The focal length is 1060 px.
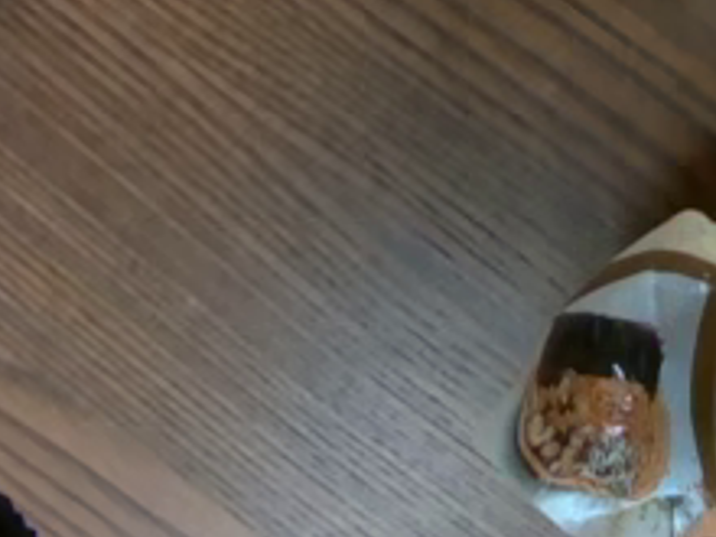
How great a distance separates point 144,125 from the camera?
0.857 feet

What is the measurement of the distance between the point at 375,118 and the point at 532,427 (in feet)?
0.258

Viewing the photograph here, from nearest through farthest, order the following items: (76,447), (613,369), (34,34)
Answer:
(613,369) → (34,34) → (76,447)

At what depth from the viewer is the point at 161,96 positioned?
257 millimetres

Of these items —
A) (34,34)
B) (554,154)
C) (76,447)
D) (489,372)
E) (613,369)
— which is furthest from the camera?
(76,447)

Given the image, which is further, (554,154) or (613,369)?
(554,154)

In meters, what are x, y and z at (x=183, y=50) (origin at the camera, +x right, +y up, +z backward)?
(-0.039, 0.050, -0.252)

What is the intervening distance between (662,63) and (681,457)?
0.079 metres

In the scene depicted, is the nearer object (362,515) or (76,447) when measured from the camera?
(362,515)

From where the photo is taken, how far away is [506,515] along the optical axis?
0.254 meters

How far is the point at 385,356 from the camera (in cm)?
25.4

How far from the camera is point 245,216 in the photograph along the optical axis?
25.8 cm

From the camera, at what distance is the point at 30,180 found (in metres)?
0.278

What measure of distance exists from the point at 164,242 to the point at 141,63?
43 millimetres

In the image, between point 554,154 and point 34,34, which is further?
point 34,34

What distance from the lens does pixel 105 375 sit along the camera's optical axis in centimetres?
28.6

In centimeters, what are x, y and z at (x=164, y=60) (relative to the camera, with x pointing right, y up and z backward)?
(-4.3, 4.8, -25.5)

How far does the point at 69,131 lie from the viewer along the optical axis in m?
0.270

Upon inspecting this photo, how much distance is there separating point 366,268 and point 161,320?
2.23 inches

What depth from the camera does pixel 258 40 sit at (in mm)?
244

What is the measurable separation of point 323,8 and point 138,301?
0.089 m

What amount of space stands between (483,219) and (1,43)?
125mm

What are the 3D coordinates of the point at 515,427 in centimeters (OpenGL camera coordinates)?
(3.1, -3.1, -20.7)
